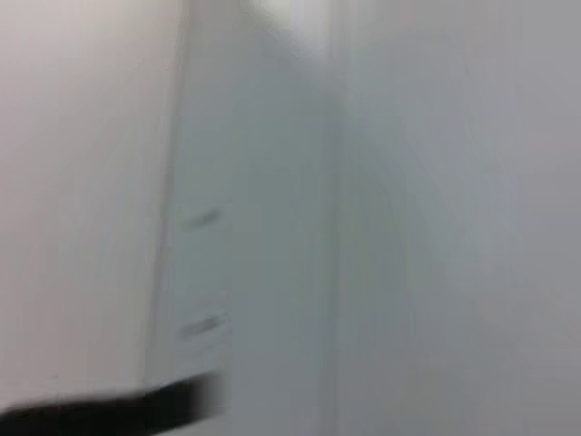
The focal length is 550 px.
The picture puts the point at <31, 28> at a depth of 796mm.
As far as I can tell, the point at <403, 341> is 564mm from the camera.
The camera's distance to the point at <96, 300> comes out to 836mm.
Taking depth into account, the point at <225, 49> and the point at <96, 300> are 463mm apart.
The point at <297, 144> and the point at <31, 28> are 420mm apart.
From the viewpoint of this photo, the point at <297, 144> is 754mm away.
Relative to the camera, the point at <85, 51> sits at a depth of 852mm.
